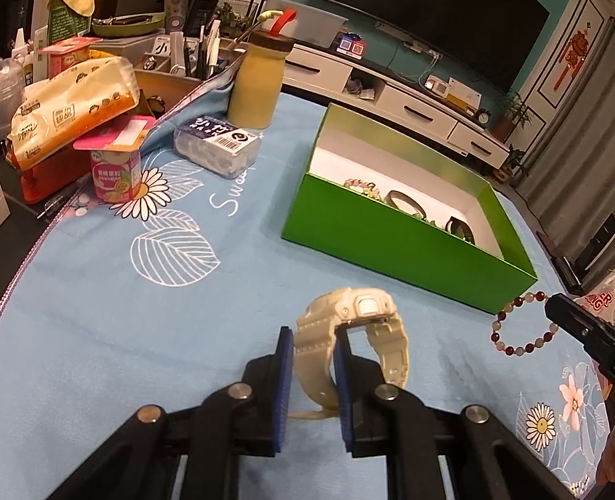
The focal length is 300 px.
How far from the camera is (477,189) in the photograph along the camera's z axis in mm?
407

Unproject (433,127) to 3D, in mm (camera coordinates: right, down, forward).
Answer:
(875, -867, 1827)

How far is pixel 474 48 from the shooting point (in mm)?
1542

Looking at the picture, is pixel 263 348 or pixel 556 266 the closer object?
pixel 263 348

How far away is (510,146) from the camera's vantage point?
6.782ft

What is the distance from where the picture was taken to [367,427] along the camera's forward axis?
2.62 inches

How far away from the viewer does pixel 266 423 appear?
0.068 meters

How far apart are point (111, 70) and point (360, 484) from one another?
13.95 inches

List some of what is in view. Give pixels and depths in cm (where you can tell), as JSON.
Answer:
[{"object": "small plastic case", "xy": [217, 146], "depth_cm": 28.4}, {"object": "blue flowered tablecloth", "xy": [118, 320], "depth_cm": 16.8}, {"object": "cream digital watch", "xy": [360, 325]}, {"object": "yellow bottle", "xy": [259, 83], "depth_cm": 35.1}, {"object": "snack bag", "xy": [70, 107]}, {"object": "yogurt cup", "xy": [116, 173], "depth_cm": 21.0}]

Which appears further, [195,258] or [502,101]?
[502,101]

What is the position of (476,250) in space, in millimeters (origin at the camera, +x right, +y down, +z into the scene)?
(153, -1, 240)

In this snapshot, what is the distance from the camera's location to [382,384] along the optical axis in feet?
0.273

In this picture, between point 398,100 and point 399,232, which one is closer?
point 399,232

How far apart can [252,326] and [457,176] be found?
1.212 feet

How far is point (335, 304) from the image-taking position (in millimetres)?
119

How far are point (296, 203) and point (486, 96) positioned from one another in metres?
2.475

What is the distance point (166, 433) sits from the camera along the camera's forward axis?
0.204 feet

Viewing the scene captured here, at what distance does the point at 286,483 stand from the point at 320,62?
6.170 ft
